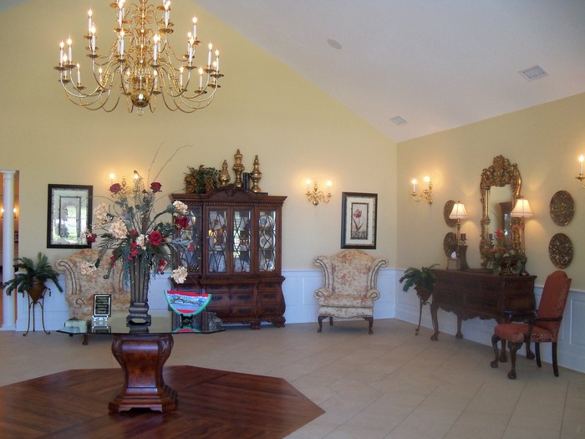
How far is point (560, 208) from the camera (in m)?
6.393
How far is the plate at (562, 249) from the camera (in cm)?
654.1
